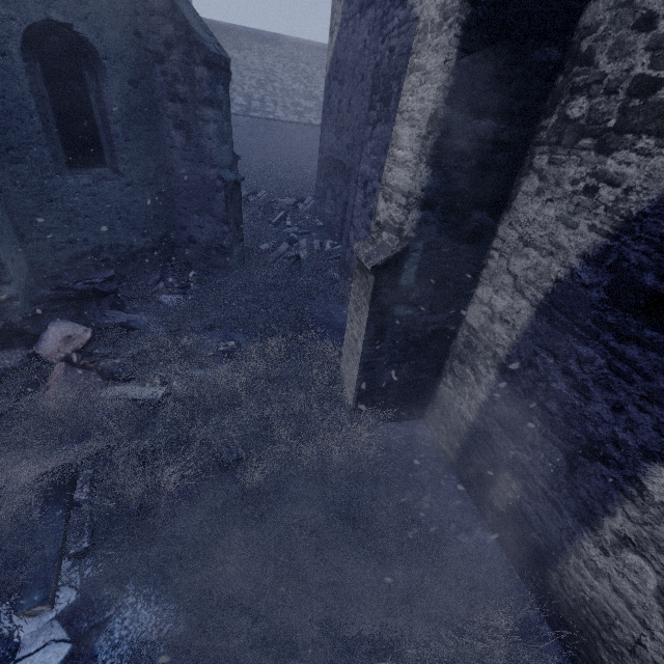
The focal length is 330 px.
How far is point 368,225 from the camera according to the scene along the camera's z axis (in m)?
6.35

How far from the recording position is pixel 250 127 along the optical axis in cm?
2720

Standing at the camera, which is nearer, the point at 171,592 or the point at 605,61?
the point at 605,61

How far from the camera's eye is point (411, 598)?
267 cm

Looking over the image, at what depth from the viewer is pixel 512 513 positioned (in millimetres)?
3211

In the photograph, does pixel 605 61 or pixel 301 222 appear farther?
pixel 301 222

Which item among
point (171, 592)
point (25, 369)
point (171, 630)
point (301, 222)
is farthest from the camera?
point (301, 222)

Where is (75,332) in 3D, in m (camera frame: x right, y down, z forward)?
(-3.44, 0.01, 4.44)

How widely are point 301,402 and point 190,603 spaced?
2.19 metres

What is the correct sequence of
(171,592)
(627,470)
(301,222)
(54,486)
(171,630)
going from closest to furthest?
(627,470) → (171,630) → (171,592) → (54,486) → (301,222)

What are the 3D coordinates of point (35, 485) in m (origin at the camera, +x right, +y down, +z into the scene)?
(-2.80, 1.44, 3.13)

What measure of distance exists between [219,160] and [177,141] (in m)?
0.77

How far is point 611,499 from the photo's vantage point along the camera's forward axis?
2.34 meters

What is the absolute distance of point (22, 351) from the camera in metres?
4.22

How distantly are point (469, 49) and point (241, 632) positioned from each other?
14.7ft

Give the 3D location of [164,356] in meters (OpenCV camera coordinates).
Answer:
(-2.39, 0.35, 4.73)

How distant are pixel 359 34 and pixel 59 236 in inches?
319

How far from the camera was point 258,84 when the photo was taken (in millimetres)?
27516

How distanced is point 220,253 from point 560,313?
6.25m

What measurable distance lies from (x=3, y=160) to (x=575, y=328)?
7.14 meters

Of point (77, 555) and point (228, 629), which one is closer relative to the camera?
point (228, 629)

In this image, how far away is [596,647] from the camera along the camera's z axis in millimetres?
2479

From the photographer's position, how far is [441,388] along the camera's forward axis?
4.26 meters
